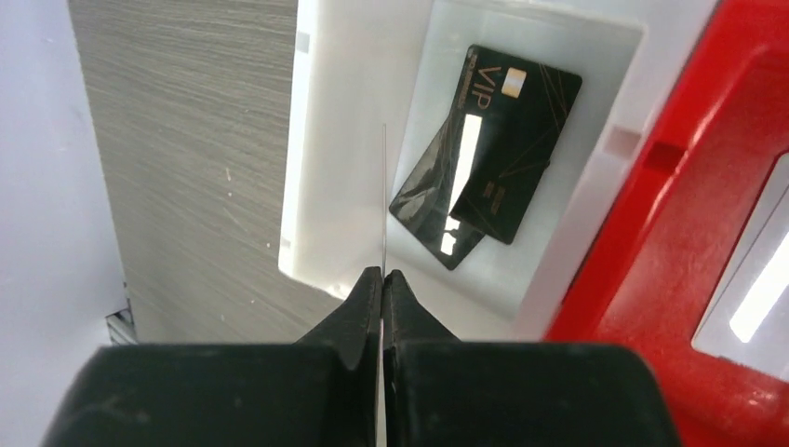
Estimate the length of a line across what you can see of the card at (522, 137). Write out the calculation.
Real span ≈ 8.2 cm
Endpoints: (480, 229), (555, 69)
Apparent span = √((555 - 480)² + (229 - 69)²) = 177 px
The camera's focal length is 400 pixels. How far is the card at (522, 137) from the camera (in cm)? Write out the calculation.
Distance from the camera = focal length × real span / apparent span = 400 × 8.2 / 177 = 18.5 cm
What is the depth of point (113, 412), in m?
0.031
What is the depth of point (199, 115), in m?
0.326
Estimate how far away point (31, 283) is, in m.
0.536
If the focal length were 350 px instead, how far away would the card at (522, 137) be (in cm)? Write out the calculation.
Distance from the camera = focal length × real span / apparent span = 350 × 8.2 / 177 = 16.2 cm
